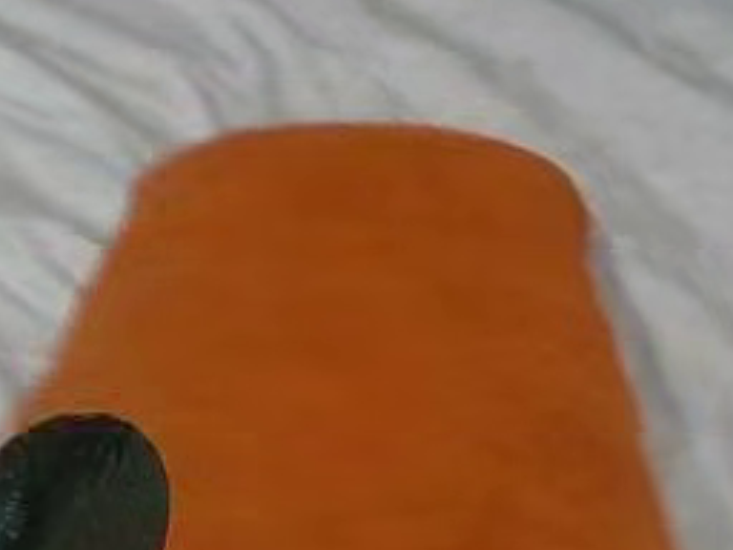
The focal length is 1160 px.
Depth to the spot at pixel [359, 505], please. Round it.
Roughly 0.29 m.

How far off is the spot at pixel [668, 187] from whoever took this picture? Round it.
Looks like 0.64 m.

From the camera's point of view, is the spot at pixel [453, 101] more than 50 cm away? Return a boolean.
true

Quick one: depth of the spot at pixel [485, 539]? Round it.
Depth: 0.29 m.

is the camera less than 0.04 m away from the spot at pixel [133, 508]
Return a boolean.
false

